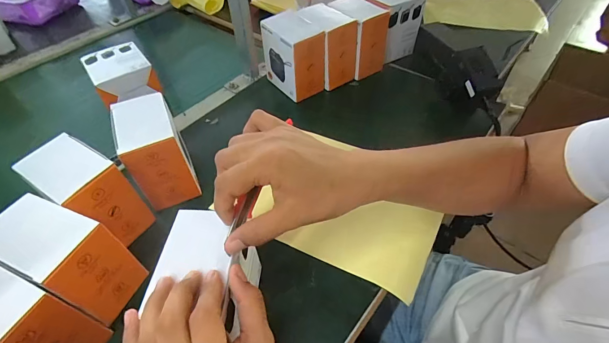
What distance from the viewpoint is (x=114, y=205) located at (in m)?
0.368

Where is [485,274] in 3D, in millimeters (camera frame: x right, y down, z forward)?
(275, 156, 493)

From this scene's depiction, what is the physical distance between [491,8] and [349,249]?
80.5 cm

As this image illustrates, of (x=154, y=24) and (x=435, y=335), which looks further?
(x=154, y=24)

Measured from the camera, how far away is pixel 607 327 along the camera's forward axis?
0.235 meters

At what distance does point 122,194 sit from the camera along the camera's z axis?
37.1 cm

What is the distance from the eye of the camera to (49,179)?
1.093 feet

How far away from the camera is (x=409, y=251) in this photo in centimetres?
38.2

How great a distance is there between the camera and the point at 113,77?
1.791 feet

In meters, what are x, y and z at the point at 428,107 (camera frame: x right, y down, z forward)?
(0.214, -0.109, 0.557)

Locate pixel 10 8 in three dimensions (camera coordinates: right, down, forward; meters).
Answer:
(-0.669, -0.370, 0.738)

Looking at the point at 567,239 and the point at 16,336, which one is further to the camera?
the point at 567,239

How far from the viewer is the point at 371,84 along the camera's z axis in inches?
24.09

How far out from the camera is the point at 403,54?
0.656 m

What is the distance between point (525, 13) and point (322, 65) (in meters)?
0.641

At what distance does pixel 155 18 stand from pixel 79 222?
702 mm

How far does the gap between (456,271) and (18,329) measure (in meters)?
0.539

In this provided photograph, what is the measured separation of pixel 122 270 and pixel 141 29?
0.719m

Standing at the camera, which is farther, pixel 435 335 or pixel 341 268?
pixel 435 335

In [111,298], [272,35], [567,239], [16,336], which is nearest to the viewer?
[16,336]

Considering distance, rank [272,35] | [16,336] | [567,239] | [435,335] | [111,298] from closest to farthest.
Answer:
1. [16,336]
2. [567,239]
3. [111,298]
4. [435,335]
5. [272,35]

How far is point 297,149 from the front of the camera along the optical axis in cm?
26.1

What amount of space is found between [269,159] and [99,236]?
0.613 feet
